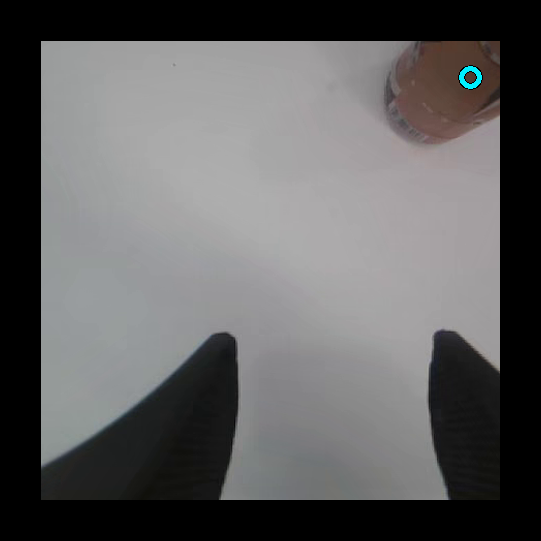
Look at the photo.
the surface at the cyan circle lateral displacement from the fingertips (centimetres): right 5.8
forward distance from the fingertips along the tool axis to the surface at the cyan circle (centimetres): 12.3
